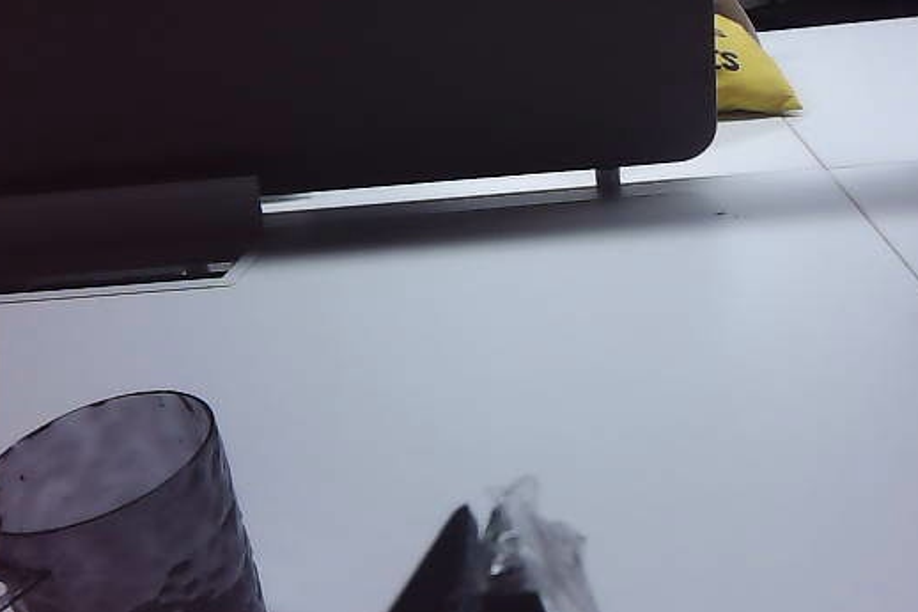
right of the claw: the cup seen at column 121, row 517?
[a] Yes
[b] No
b
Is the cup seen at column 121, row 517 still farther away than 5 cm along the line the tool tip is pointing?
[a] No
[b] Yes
b
